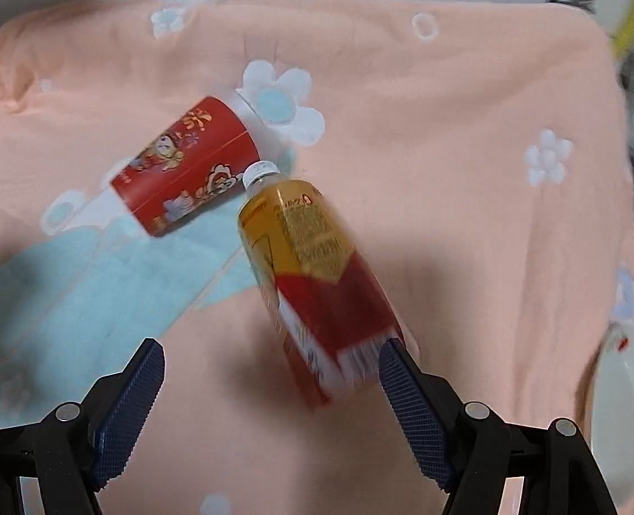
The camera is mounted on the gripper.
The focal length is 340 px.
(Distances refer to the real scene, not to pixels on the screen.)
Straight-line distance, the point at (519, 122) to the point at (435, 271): 0.143 m.
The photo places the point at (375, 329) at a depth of 0.174 m.
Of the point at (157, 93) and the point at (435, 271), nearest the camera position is the point at (435, 271).
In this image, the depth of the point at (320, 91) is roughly 0.291 m.
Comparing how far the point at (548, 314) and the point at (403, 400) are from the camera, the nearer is the point at (403, 400).
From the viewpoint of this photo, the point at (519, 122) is 0.231 m away.
